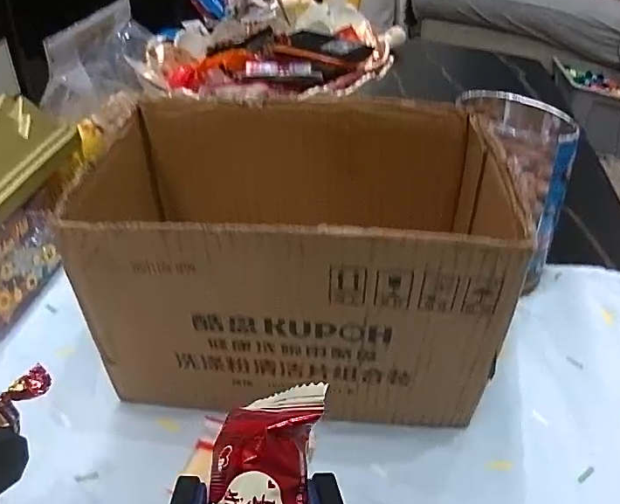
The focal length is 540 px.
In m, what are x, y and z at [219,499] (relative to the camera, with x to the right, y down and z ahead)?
(-0.019, 0.053, 0.107)

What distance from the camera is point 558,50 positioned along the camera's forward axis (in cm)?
164.0

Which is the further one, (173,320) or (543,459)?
(543,459)

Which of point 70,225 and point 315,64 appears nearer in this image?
point 70,225

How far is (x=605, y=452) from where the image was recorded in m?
0.301

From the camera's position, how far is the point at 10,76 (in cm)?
151.3

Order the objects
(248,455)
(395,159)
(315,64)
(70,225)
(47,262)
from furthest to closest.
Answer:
(315,64) → (47,262) → (395,159) → (70,225) → (248,455)

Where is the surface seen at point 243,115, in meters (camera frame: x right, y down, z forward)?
(-0.043, -0.093, 0.354)

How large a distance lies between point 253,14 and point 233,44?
319 mm

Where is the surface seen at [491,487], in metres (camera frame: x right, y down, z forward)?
(0.111, 0.135, 0.286)

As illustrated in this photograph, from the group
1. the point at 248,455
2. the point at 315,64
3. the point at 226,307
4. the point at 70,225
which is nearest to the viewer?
the point at 248,455

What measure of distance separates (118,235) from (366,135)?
0.607 feet

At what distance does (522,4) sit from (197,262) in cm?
177.3

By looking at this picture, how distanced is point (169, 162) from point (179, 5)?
2.276 metres

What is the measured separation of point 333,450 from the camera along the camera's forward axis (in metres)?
0.309

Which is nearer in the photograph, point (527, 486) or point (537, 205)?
point (527, 486)

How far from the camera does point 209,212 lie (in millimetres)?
404

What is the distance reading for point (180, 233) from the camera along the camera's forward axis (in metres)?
0.237

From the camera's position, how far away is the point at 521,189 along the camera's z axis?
260mm

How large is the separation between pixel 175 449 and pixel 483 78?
2.577 feet

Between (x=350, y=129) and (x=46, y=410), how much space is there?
0.282m

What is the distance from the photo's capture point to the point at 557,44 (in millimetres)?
1629

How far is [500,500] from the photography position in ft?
0.918
